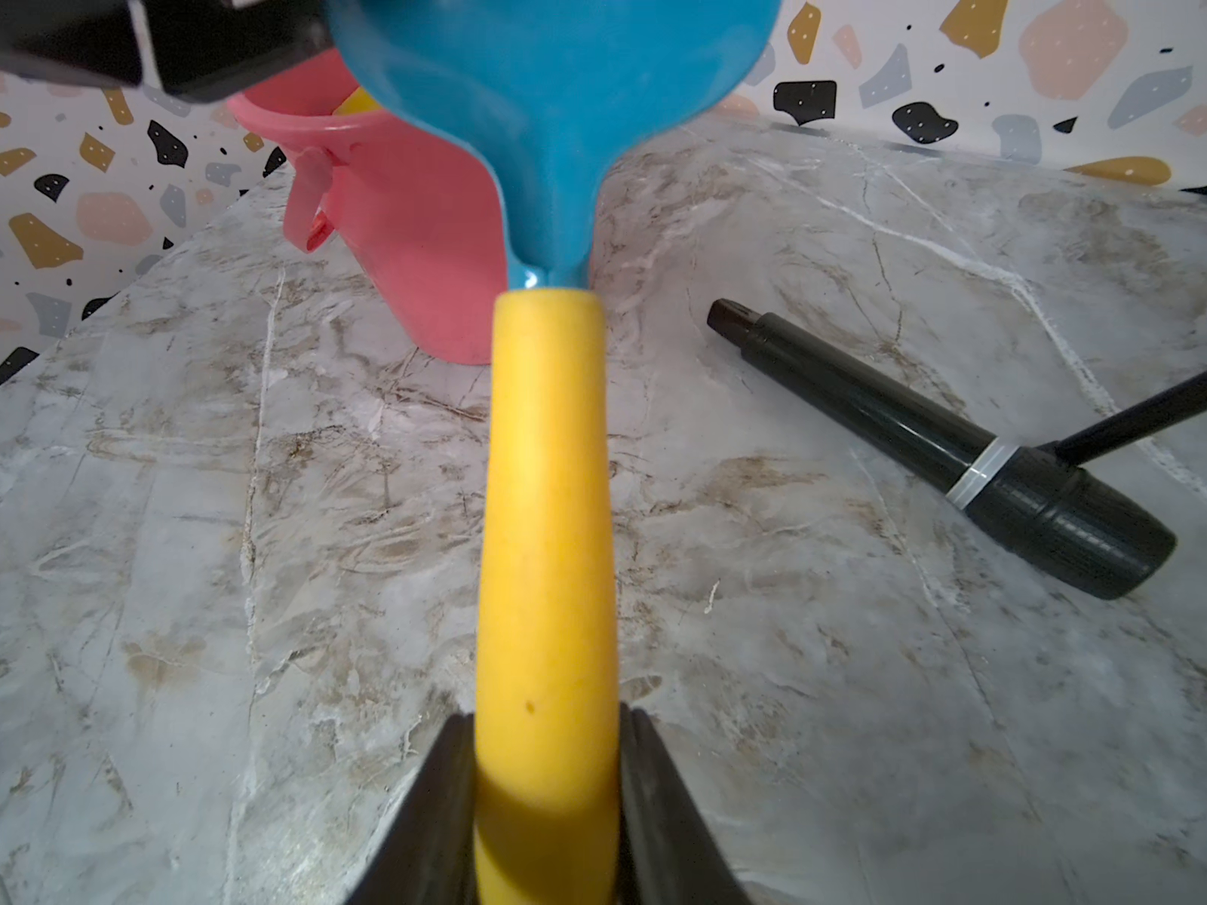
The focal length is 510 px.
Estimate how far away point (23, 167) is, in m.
0.47
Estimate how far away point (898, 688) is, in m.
0.23
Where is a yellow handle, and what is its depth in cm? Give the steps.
Location: (546, 708)
Edge pixels: (480, 596), (614, 596)
Apparent span = 614 - 480 = 134 px
Actual span ≈ 1.9 cm
Depth = focal length · actual span / apparent span = 510 · 1.9 / 134 = 7.2 cm
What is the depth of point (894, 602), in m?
0.25
